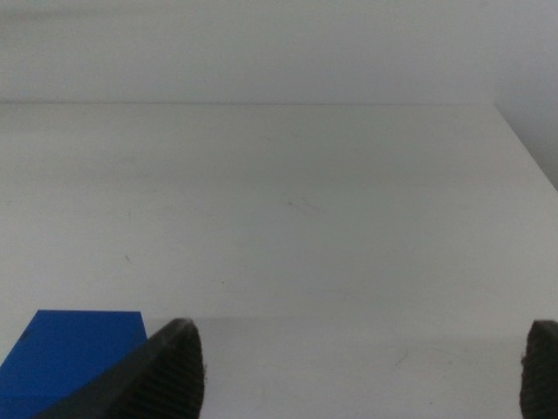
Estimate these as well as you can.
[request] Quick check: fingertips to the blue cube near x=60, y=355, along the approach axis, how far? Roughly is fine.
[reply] 4 inches
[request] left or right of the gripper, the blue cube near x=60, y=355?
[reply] left
